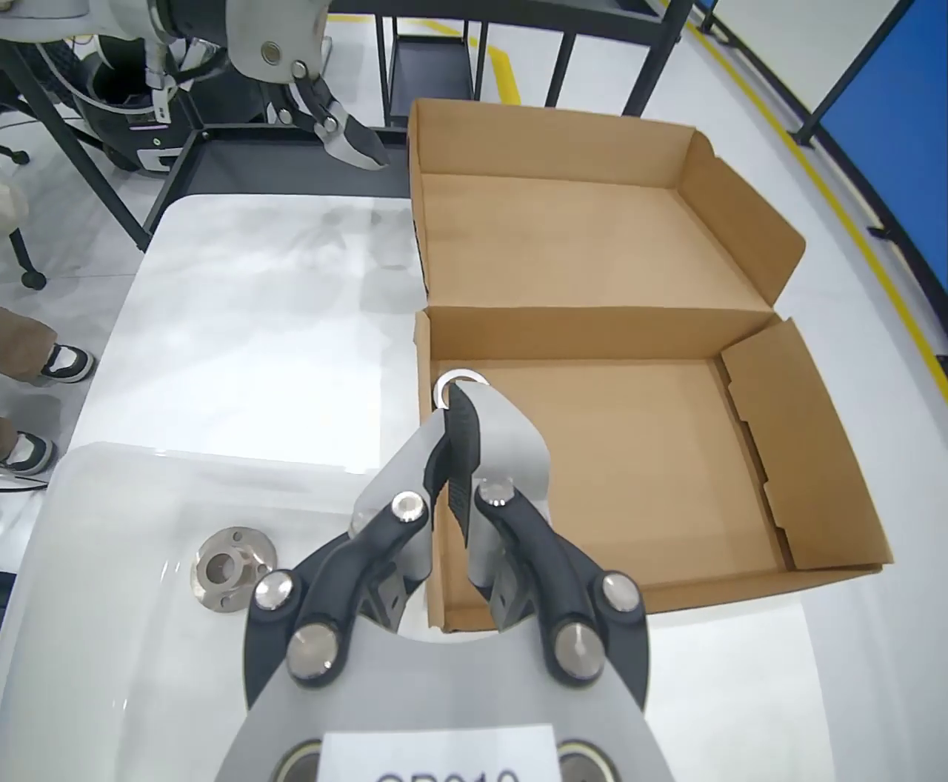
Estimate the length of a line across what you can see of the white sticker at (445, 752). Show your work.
True span ≈ 3.2 cm
Opposite edges: (321, 752), (556, 752)
Span in pixels = 556 − 321 = 235 px
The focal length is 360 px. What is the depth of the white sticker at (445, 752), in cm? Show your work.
Distance from the camera = focal length × true span ÷ span in pixels = 360 × 3.2 ÷ 235 = 4.9 cm
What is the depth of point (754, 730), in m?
0.23
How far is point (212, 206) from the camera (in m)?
0.39
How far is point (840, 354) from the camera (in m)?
1.16
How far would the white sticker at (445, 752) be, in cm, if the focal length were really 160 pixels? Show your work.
Distance from the camera = focal length × true span ÷ span in pixels = 160 × 3.2 ÷ 235 = 2.2 cm
